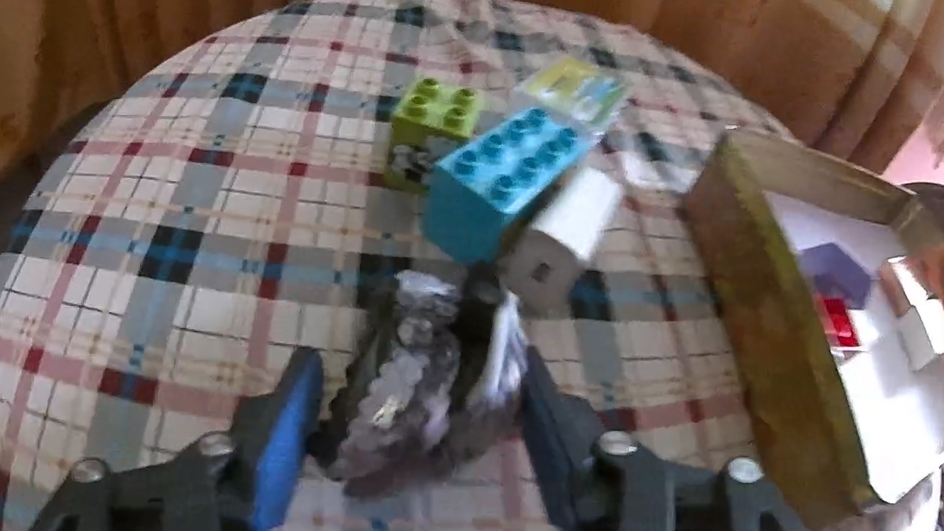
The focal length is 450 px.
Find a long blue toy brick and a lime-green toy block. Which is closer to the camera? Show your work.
Long blue toy brick: at (492, 181), depth: about 14.8 cm
Lime-green toy block: at (434, 118), depth: about 17.1 cm
Depths: 14.8 < 17.1
Answer: long blue toy brick
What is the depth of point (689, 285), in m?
0.185
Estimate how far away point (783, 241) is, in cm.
13.9
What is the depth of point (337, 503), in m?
0.112
